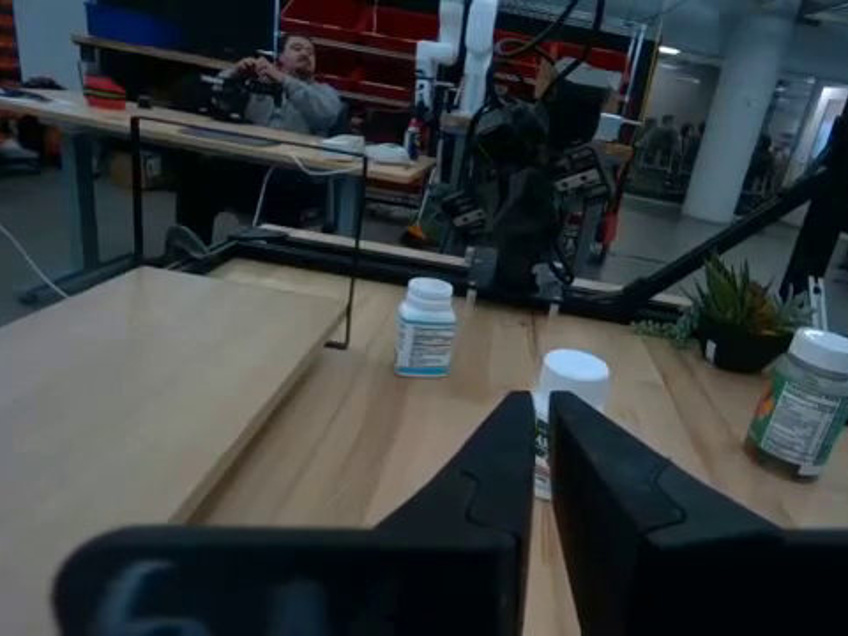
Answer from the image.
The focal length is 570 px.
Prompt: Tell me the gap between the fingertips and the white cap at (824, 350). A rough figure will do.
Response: ~41 centimeters

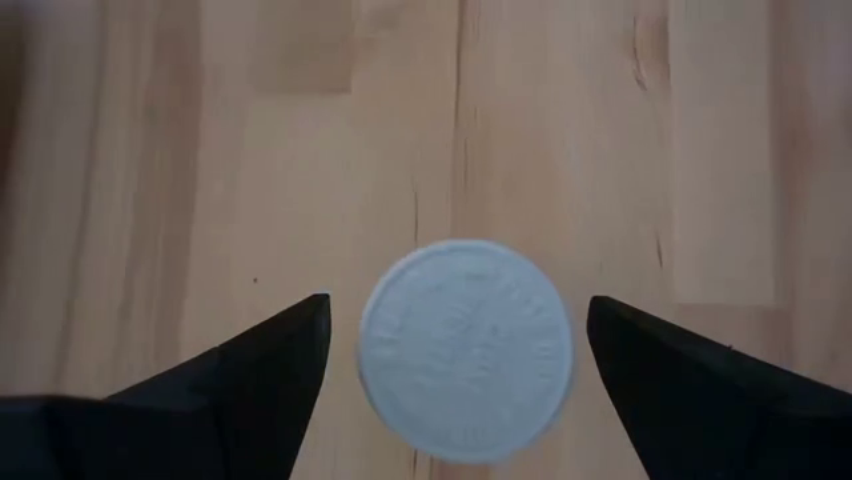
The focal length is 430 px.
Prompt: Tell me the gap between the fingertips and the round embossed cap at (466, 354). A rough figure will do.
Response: ~3 centimeters

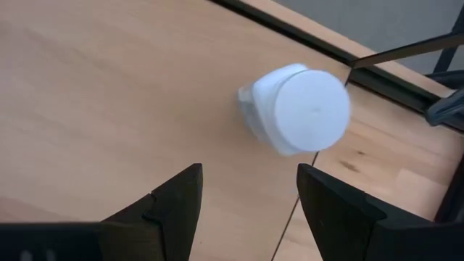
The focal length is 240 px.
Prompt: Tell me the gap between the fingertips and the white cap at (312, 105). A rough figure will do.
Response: ~4 centimeters

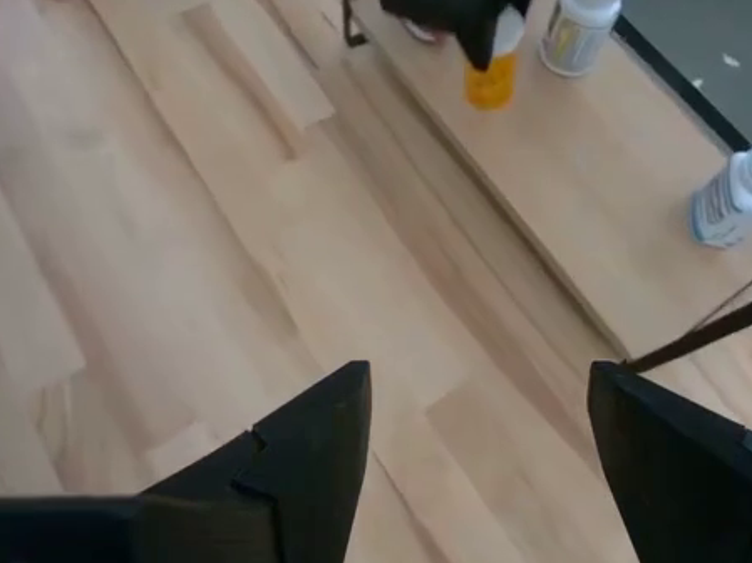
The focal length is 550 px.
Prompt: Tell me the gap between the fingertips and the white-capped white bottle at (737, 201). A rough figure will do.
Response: ~35 centimeters

